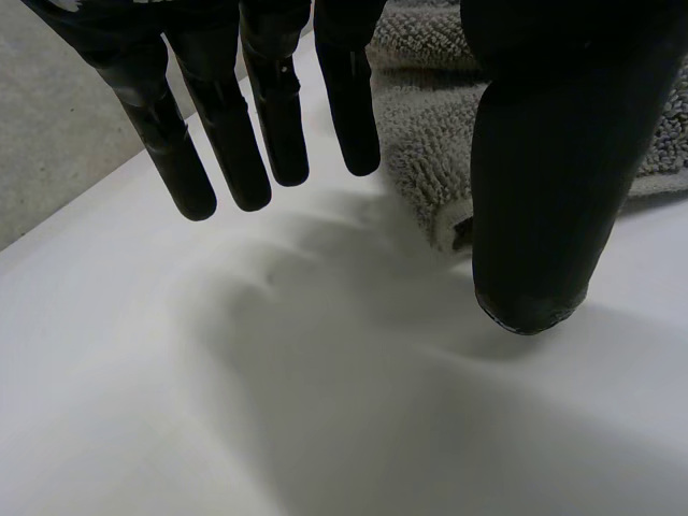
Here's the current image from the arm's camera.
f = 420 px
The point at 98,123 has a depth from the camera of 570 mm.
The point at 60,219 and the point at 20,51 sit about 205 mm from each other.
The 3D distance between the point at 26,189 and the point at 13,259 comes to 97 mm.
